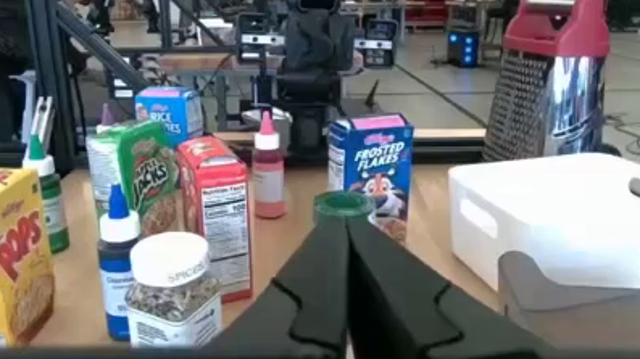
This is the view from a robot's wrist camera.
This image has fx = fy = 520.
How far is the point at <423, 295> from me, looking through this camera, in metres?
0.072 m
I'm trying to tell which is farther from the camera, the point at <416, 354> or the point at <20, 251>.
the point at <20, 251>
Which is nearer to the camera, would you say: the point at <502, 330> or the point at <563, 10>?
the point at <502, 330>
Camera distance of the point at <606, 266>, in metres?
0.438 m
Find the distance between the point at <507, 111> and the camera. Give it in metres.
0.677 m
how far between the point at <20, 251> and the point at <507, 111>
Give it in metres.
0.566 m
